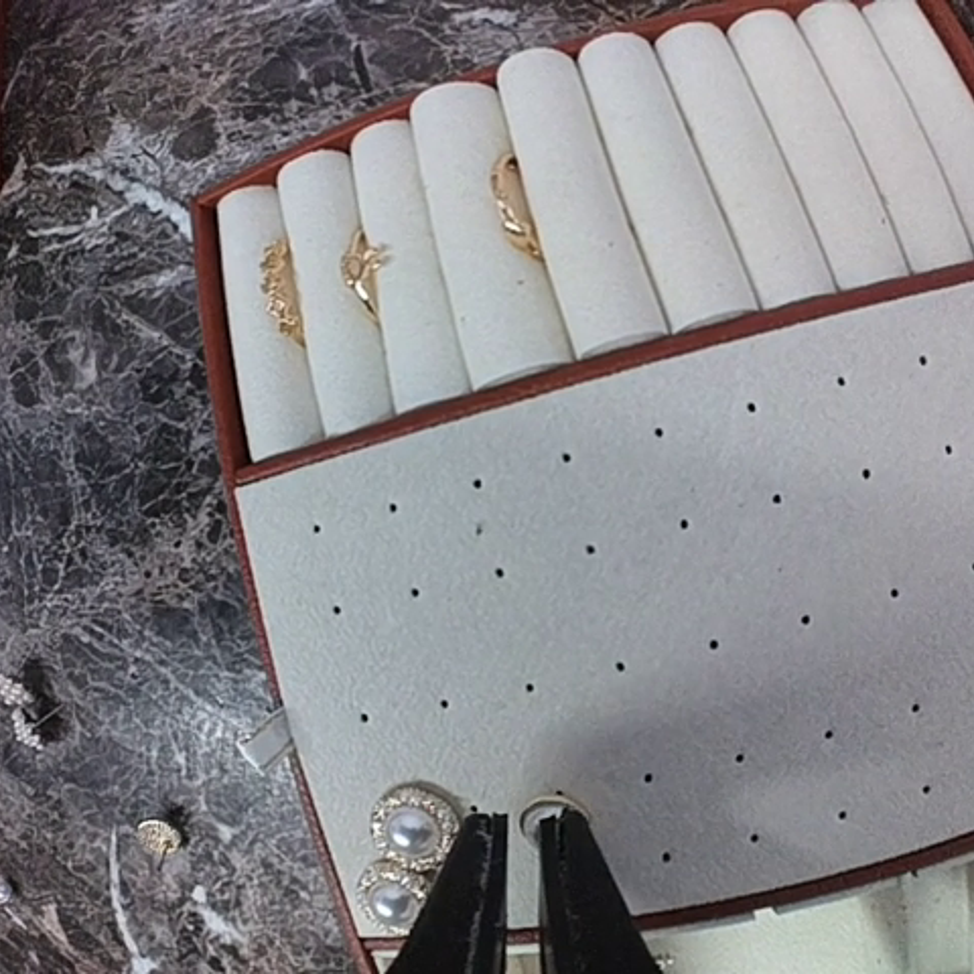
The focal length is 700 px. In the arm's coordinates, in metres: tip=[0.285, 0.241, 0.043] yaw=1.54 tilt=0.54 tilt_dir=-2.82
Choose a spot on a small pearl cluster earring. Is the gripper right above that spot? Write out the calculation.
Small pearl cluster earring: at (414, 820)
Spot straight below the gripper: (533, 822)
Offset right in the image ≈ -0.019 m
Offset up in the image ≈ -0.002 m
Image right, in the arm's axes = (cos(yaw), sin(yaw)) = (cos(1.54), sin(1.54)) = (0.031, 1.000)
Image up, in the arm's axes = (-sin(yaw), cos(yaw)) = (-1.000, 0.031)
Move = offset right × image right + offset up × image up = -0.019 × (0.031, 1.000) + (-0.002) × (-1.000, 0.031) = (0.001, -0.019) m
New position = tip + move = (0.285, 0.241) + (0.001, -0.019) = (0.286, 0.222) m
Distance to move = √(0.001² + (-0.019)²) = 0.019 m
Lined up (within 0.02 m)? 0.019 < 0.02, so yes
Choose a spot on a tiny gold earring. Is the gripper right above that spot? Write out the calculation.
Tiny gold earring: at (506, 177)
Spot straight below the gripper: (533, 822)
Offset right in the image ≈ -0.004 m
Offset up in the image ≈ 0.103 m
Image right, in the arm's axes = (cos(yaw), sin(yaw)) = (cos(1.54), sin(1.54)) = (0.031, 1.000)
Image up, in the arm's axes = (-sin(yaw), cos(yaw)) = (-1.000, 0.031)
Move = offset right × image right + offset up × image up = -0.004 × (0.031, 1.000) + 0.103 × (-1.000, 0.031) = (-0.103, -0.001) m
New position = tip + move = (0.285, 0.241) + (-0.103, -0.001) = (0.182, 0.240) m
Distance to move = √((-0.103)² + (-0.001)²) = 0.103 m
Lined up (within 0.02 m)? 0.103 ≥ 0.02, so no
